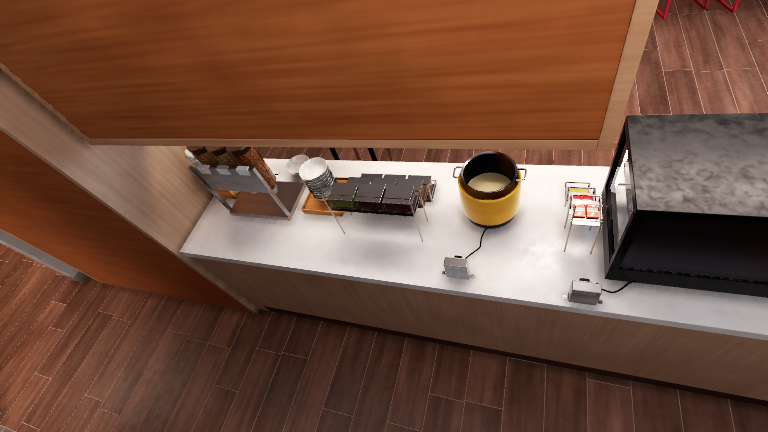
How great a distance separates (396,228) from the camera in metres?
1.93

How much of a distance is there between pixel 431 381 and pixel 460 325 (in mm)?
518

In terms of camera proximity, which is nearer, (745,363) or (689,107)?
(745,363)

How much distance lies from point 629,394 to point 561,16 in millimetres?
2114

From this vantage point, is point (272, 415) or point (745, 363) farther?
point (272, 415)

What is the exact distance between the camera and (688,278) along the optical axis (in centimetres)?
136.2

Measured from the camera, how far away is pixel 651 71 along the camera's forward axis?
337.2 centimetres

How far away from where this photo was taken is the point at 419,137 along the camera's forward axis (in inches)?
45.15

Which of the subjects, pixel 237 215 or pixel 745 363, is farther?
pixel 237 215

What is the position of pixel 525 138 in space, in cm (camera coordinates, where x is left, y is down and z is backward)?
(-38.9, -21.3, -104.5)

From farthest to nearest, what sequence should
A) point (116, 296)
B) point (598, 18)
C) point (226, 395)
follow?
point (116, 296)
point (226, 395)
point (598, 18)

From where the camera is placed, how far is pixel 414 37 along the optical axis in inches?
34.80

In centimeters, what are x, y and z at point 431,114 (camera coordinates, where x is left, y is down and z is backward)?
(-13.3, -28.3, -106.1)

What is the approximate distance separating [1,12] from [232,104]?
28.87 inches

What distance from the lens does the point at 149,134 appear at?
1.52 metres

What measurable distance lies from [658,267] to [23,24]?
2265 mm

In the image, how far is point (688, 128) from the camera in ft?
4.15

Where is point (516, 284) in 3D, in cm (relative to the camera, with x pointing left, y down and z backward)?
(-56.1, 29.0, -160.9)

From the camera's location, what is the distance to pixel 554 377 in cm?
218.9

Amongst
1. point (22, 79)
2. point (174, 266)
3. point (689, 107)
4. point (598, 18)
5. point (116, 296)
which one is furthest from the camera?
point (116, 296)

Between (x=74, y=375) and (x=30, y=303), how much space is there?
118.5 cm

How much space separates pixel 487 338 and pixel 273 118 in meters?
1.64

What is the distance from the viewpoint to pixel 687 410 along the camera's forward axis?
76.93 inches
